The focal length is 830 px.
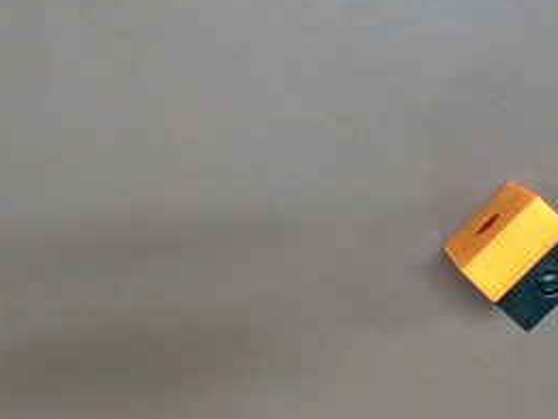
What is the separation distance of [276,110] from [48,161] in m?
0.179

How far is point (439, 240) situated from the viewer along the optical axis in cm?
63.6

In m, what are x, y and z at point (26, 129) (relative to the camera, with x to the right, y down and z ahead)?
(-0.192, -0.061, 0.627)

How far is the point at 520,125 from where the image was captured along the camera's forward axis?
619 millimetres

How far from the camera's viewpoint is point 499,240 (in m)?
0.560

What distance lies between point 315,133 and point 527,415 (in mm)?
282

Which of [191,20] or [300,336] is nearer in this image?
[191,20]

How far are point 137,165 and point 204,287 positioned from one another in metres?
0.107

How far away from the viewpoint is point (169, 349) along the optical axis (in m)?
0.656

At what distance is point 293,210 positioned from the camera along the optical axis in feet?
2.081

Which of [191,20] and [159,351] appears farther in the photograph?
[159,351]

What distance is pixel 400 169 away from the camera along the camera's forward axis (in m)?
0.627

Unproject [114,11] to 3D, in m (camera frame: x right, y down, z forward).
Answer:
(-0.122, -0.146, 0.611)

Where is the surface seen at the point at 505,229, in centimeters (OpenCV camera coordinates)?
(15.3, 1.4, 56.0)

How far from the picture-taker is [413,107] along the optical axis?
2.030ft

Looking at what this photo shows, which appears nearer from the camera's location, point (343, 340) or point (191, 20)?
point (191, 20)

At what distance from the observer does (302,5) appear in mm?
607

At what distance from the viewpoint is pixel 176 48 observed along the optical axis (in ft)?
2.016

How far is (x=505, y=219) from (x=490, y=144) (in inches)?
2.86

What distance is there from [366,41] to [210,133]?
0.134 meters

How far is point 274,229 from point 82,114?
0.170 meters
